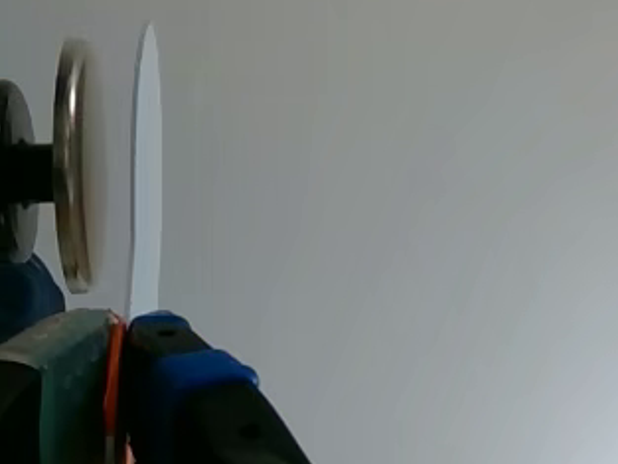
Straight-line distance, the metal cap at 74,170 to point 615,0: 85 cm.
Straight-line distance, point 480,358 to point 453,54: 39 cm.
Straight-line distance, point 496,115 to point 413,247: 17 cm.
